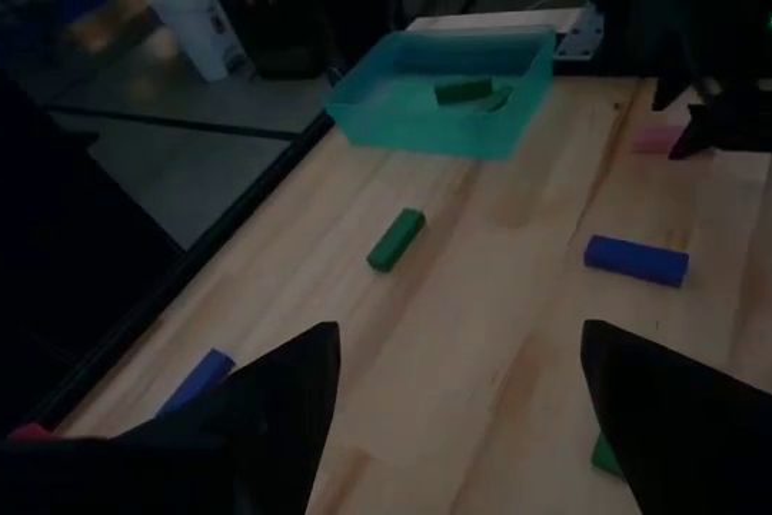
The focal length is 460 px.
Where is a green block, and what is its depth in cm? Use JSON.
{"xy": [382, 258], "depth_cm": 45.9}
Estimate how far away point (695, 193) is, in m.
0.42
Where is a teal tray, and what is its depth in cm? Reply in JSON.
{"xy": [389, 115], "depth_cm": 55.7}
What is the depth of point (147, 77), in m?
3.63
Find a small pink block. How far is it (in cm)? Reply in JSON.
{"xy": [655, 138], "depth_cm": 48.2}
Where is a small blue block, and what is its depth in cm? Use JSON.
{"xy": [652, 263], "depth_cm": 37.1}
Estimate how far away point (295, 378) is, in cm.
7.8
